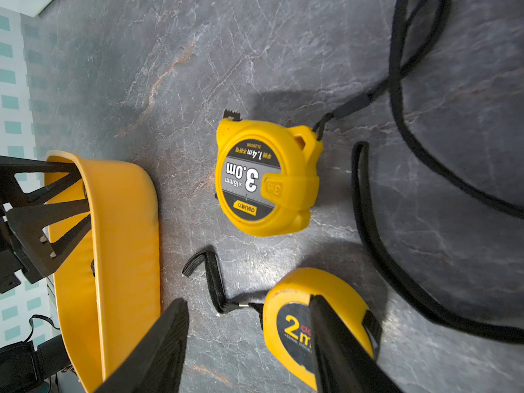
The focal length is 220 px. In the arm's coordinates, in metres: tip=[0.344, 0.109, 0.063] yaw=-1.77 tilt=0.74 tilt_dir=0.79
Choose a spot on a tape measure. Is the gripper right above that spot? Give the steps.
Tape measure: pixel (267, 179)
Going straight down, the gripper lands at: (281, 286)
Error right in the picture ≈ -0.005 m
Error up in the picture ≈ 0.054 m
Picture right, in the arm's axes = (cos(yaw), sin(yaw)) = (cos(-1.77), sin(-1.77)) = (-0.198, -0.980)
Picture up, in the arm's axes = (-sin(yaw), cos(yaw)) = (0.980, -0.198)
Move = error right × picture right + error up × picture up = -0.005 × (-0.198, -0.980) + 0.054 × (0.980, -0.198) = (0.054, -0.006) m
Goal = tip + move = (0.344, 0.109) + (0.054, -0.006) = (0.398, 0.103) m
Length of the move = √(0.054² + (-0.006)²) = 0.054 m
Lined up (within 0.02 m)? 0.054 ≥ 0.02, so no
